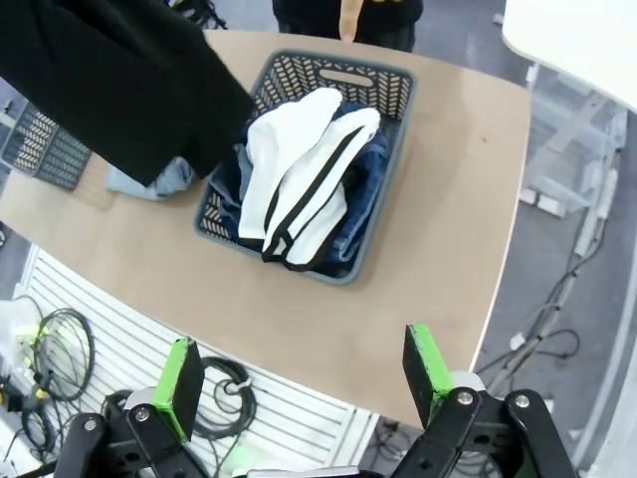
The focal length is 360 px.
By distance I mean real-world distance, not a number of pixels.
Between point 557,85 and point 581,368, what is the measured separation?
4.293 feet

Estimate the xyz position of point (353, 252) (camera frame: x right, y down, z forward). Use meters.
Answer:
(0.042, 0.006, 0.429)

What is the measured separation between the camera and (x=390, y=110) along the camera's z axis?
21.18 inches

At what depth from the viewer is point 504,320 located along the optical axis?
1.28 m

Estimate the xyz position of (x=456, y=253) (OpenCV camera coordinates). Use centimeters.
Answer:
(20.3, 0.9, 50.6)

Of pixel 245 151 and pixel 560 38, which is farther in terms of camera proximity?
pixel 560 38

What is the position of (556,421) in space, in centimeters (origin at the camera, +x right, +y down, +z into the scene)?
(98.3, 71.6, 113.5)

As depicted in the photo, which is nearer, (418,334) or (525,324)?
(418,334)

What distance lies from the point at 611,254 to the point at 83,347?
76.74 inches

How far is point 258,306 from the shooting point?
1.784ft

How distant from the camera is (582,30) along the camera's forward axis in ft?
1.79

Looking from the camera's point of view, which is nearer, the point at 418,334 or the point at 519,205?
the point at 418,334

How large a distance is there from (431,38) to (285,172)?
167.3 cm

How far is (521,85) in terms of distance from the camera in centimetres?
144.5

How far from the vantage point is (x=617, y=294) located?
3.878 ft

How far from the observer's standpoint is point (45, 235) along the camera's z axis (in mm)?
664

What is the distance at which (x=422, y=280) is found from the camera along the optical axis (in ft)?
1.67

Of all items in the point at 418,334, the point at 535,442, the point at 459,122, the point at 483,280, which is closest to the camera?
the point at 535,442

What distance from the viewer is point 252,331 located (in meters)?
0.54

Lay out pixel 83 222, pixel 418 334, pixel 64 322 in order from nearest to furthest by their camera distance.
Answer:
pixel 418 334, pixel 83 222, pixel 64 322

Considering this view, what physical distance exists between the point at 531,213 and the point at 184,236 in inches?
53.23

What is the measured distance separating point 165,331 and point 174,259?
0.22 m

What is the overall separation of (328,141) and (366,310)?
244 mm
